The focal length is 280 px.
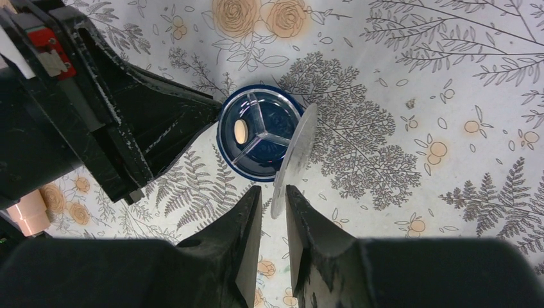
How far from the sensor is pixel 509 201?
0.609ft

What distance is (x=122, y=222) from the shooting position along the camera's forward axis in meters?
0.299

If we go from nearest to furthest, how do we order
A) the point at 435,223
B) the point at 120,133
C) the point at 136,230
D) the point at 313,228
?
the point at 313,228 → the point at 120,133 → the point at 435,223 → the point at 136,230

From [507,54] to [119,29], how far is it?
0.293 m

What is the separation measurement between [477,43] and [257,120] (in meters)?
0.153

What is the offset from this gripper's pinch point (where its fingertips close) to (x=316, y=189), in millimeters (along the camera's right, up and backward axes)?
(35, -8, -75)

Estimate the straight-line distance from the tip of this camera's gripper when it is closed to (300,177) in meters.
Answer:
0.075

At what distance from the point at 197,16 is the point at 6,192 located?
0.555 ft

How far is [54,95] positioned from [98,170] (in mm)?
42

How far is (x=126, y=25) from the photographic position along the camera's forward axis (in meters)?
0.239

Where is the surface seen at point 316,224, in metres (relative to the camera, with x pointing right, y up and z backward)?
(0.014, -0.022, -0.091)

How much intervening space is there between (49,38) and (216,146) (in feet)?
0.473

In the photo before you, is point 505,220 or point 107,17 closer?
point 505,220

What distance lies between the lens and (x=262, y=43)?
0.684 ft

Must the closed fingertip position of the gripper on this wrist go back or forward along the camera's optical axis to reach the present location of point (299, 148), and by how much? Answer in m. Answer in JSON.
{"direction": "forward", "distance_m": 0.048}

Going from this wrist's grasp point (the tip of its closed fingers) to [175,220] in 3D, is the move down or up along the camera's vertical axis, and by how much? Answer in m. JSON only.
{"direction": "down", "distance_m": 0.045}

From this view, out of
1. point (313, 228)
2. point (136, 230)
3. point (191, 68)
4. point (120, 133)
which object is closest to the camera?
point (313, 228)

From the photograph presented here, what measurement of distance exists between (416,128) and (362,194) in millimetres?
62

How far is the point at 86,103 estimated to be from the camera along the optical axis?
127 millimetres

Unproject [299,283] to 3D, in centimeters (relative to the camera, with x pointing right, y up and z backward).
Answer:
(0.8, -3.8, -8.4)

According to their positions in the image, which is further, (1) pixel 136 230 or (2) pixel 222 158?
(1) pixel 136 230

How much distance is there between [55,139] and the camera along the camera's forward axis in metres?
0.128

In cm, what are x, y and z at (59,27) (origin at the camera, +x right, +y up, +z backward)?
(-8.5, 5.1, -10.9)

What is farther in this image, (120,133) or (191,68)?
(191,68)

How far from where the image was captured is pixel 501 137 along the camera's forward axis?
0.178 metres

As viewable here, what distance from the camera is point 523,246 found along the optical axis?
19.0cm

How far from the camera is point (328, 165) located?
21.7cm
